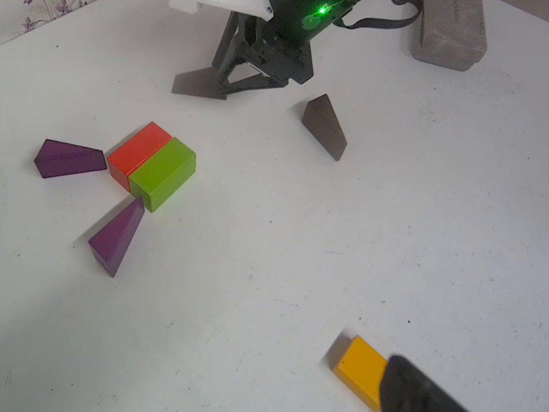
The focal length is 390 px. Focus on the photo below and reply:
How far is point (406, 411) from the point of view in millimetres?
98

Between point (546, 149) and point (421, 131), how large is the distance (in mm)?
125

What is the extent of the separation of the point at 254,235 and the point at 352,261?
8.5cm

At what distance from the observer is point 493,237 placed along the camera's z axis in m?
0.408

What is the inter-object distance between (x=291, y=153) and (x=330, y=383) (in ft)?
0.649

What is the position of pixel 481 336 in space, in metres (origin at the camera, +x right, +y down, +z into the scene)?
(0.152, 0.091, 0.359)

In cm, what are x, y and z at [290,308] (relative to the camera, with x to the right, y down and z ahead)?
(0.8, 7.5, 33.7)

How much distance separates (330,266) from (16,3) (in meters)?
0.487

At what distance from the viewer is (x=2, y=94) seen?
0.380m

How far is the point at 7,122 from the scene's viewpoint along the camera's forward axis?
36.4cm

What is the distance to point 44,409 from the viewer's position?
0.861 ft

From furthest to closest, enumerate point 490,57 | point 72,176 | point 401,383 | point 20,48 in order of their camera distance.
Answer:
point 490,57, point 20,48, point 72,176, point 401,383

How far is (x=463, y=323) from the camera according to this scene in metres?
0.362

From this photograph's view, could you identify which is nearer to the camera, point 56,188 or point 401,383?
point 401,383

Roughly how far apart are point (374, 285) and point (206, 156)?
0.609 feet

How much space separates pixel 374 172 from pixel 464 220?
8.5cm

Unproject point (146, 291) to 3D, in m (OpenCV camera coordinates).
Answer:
(-0.107, 0.066, 0.316)

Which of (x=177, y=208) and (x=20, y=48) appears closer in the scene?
(x=177, y=208)

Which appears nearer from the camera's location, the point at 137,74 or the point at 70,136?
the point at 70,136

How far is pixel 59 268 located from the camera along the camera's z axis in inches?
12.12

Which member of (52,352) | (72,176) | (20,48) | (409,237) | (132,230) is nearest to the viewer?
(52,352)

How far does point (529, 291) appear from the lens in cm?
38.9

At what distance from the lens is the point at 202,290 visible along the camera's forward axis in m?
0.327
